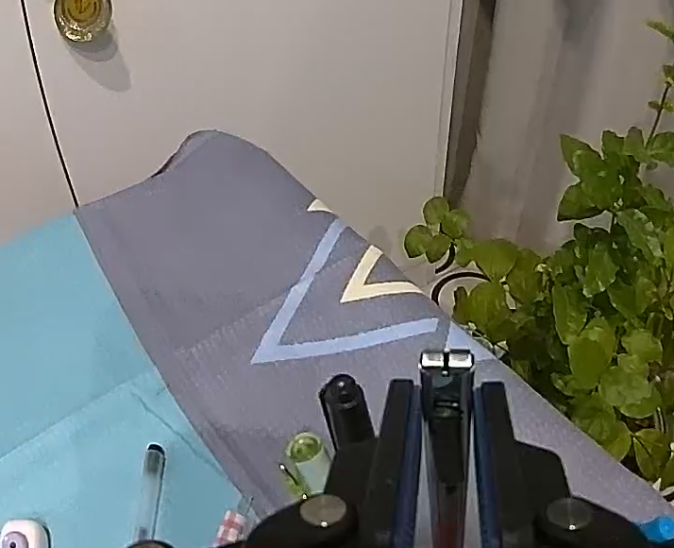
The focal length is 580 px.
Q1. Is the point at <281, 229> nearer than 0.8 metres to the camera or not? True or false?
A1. true

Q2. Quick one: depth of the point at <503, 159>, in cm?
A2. 90 centimetres

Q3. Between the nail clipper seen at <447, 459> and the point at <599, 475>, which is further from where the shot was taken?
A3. the point at <599, 475>

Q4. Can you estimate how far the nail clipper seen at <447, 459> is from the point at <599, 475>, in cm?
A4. 18 centimetres

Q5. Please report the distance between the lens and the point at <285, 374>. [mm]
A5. 308 millimetres

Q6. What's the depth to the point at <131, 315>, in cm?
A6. 34 centimetres

